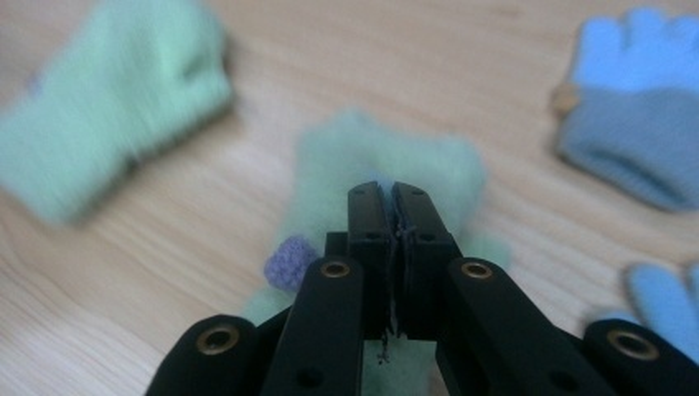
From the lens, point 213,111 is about 16 cm away.
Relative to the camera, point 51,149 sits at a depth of 14 cm.
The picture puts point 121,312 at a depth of 13 cm.
